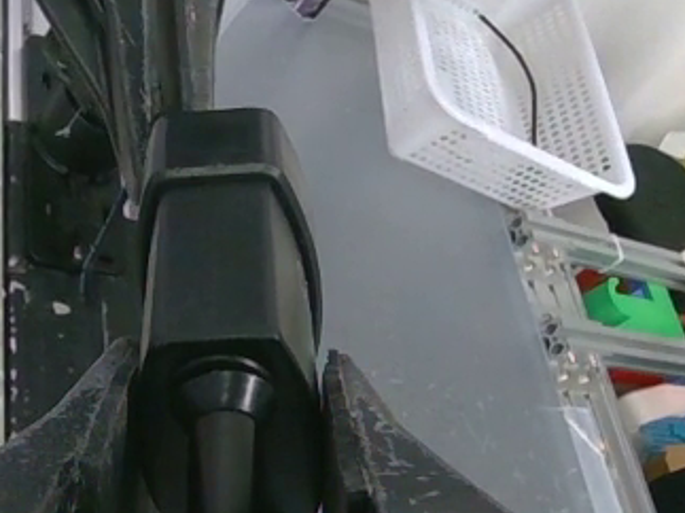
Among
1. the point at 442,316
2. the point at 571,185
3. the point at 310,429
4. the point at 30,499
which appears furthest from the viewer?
the point at 571,185

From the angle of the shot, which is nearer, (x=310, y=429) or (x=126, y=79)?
(x=310, y=429)

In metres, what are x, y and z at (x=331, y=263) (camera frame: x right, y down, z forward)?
(-0.010, 0.006, 0.759)

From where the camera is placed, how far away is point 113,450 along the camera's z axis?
3.94 inches

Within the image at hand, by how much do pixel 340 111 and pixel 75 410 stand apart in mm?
772

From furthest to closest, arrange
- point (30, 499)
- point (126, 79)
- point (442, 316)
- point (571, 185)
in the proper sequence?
1. point (571, 185)
2. point (442, 316)
3. point (126, 79)
4. point (30, 499)

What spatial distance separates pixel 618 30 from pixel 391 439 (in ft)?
4.832

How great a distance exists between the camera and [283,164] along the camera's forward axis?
0.482 feet

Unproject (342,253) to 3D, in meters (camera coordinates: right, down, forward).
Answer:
(-0.002, -0.003, 0.771)

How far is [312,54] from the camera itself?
890 mm

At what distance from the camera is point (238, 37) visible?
0.835 metres

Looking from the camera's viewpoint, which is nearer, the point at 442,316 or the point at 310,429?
the point at 310,429

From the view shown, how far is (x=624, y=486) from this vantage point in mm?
836

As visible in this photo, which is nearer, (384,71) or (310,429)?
(310,429)

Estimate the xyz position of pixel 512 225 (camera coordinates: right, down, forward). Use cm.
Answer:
(16.9, -3.1, 94.0)

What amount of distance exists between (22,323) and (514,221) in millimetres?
542

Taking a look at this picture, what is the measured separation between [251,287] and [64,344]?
479 millimetres

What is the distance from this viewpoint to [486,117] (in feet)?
3.296

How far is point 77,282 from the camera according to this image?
60.0cm

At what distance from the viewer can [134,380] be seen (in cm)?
12.2

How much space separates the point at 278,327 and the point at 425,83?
69.9cm

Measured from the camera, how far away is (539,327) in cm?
88.3

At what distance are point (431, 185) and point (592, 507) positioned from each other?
1.070 feet
